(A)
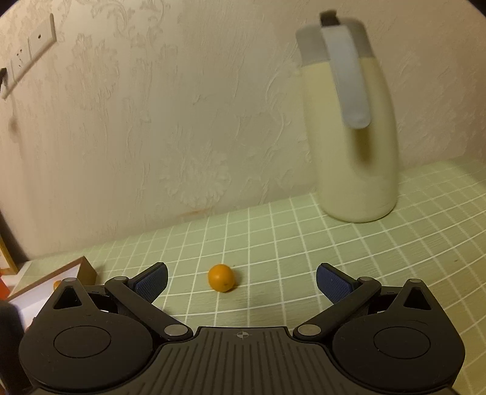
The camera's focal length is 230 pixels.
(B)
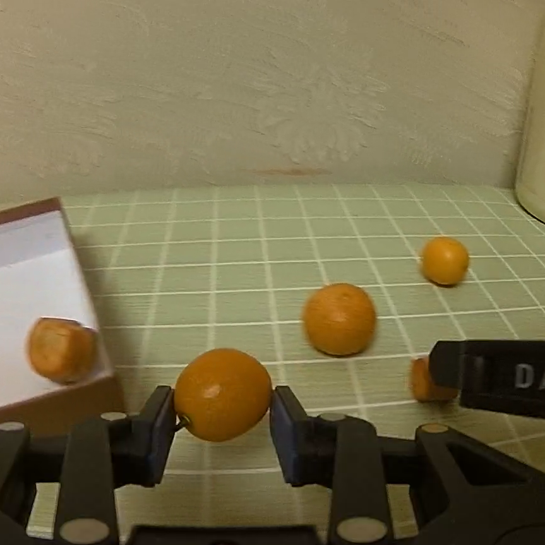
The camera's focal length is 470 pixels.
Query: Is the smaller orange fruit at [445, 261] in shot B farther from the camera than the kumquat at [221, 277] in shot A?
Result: yes
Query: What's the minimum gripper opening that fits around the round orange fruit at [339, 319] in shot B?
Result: around 0.040 m
